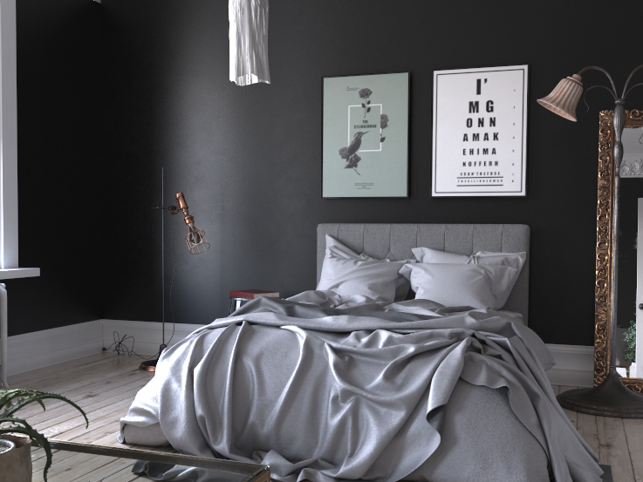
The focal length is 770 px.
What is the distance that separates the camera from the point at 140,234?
753 centimetres

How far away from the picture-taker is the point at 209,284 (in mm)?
7307

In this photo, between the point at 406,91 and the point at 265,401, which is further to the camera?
the point at 406,91

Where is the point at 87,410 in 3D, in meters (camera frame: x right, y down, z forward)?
(-1.60, 1.16, 5.22)

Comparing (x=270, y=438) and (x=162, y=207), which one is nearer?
(x=270, y=438)

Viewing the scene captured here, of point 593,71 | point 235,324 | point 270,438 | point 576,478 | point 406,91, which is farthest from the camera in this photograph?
point 406,91

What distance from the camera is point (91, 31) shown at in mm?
7492

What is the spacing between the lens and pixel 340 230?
6724mm

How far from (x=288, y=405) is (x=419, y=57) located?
3.73 metres

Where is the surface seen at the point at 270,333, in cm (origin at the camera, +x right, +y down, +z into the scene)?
(-30, 53, 443)

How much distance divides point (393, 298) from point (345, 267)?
45cm

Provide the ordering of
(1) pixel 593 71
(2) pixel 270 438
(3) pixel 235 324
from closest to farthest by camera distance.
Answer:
(2) pixel 270 438
(3) pixel 235 324
(1) pixel 593 71

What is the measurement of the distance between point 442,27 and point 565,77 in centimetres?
109

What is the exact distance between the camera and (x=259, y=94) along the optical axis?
23.4ft

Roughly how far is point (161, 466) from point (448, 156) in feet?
15.7

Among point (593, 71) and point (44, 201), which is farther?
point (44, 201)

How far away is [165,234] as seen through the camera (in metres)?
7.45

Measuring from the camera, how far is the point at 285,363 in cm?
417

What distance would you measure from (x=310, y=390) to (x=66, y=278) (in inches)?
154

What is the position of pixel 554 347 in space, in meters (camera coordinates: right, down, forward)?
(1.89, 0.87, 6.33)

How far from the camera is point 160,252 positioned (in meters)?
7.47

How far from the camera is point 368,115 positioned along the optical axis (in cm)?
675

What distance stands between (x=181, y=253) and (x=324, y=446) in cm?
387
